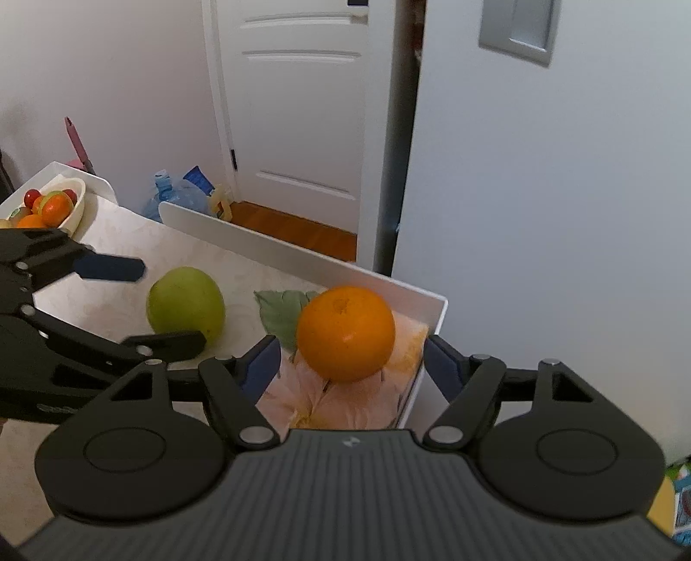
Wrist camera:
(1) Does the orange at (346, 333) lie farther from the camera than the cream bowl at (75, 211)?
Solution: no
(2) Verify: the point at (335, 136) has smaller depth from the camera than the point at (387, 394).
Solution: no
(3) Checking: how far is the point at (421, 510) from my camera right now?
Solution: Around 3.8 centimetres.
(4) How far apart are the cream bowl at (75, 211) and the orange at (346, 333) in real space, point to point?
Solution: Somewhere around 33.8 centimetres.
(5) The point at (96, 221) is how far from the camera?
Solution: 29.4 centimetres, roughly.
